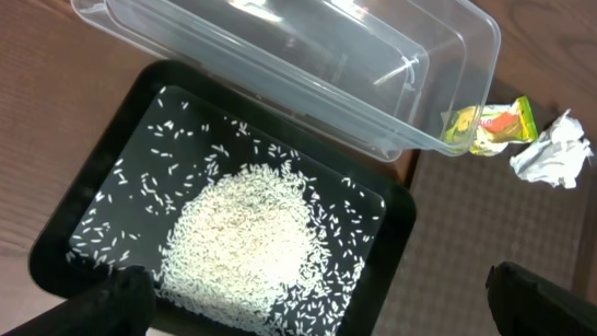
Can you estimate how far the point at (84, 74) is from the point at (118, 151), in centimetres?
6.9
What's the length of the vector from the point at (254, 117) to the point at (272, 51), in centimetres?
6.8
What's the depth to the point at (84, 74), in centimetres?
29.6
Any idea how far the point at (538, 304) is from the point at (176, 134), in centimetres?
29.2
distance camera the point at (176, 134)
[centimetres]
31.1
How far does the point at (254, 117) lie from the point of view of this shot, in centimetres?
32.9
